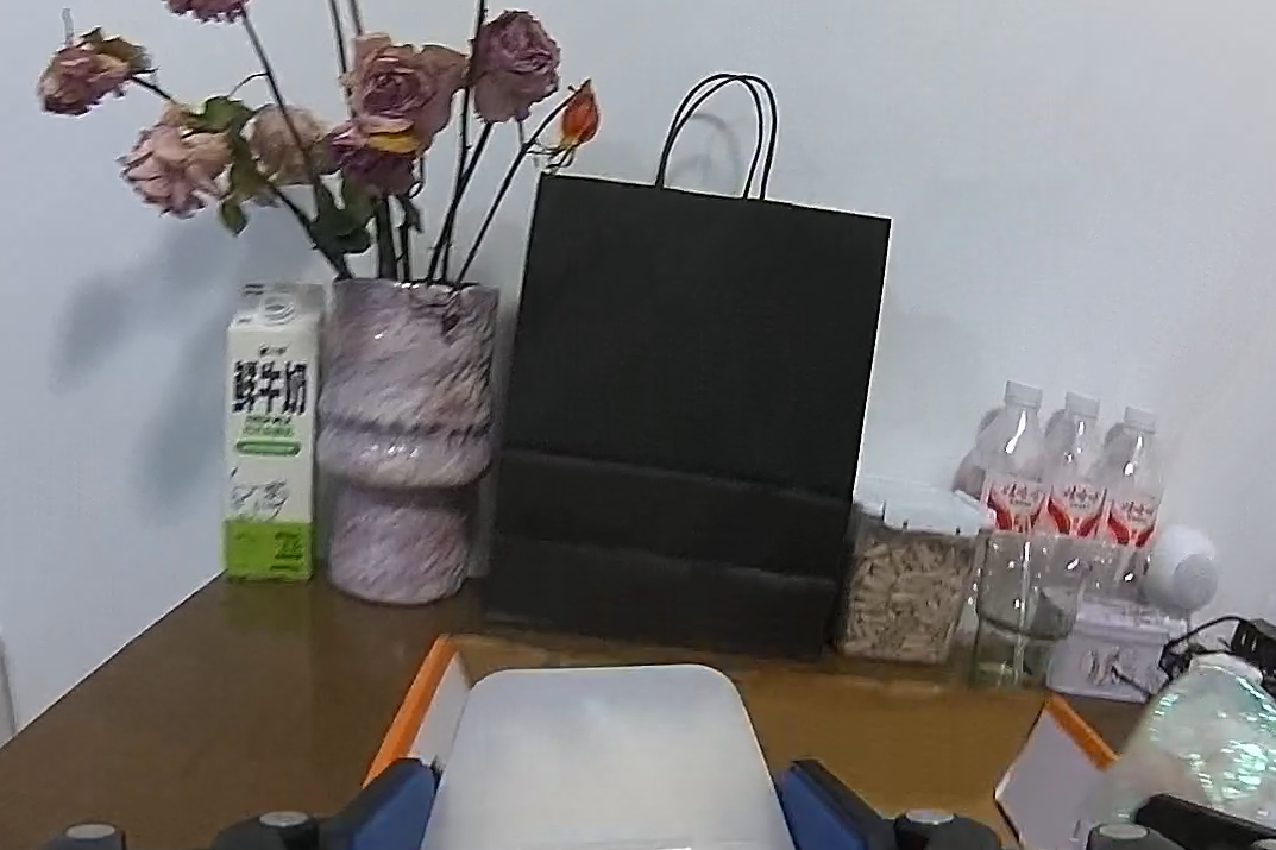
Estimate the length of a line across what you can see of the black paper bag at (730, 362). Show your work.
Physical span ≈ 25.3 cm
Edge pixels: (515, 334), (867, 380)
Apparent span = sqrt((867 - 515)^2 + (380 - 334)^2) = 355 px
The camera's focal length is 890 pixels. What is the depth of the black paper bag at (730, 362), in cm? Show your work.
Depth = focal length * physical span / apparent span = 890 * 25.3 / 355 = 63.4 cm
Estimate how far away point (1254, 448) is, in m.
0.710
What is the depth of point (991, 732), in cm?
45.5
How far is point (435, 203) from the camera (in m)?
0.644
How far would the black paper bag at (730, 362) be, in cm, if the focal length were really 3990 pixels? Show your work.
Depth = focal length * physical span / apparent span = 3990 * 25.3 / 355 = 284.4 cm
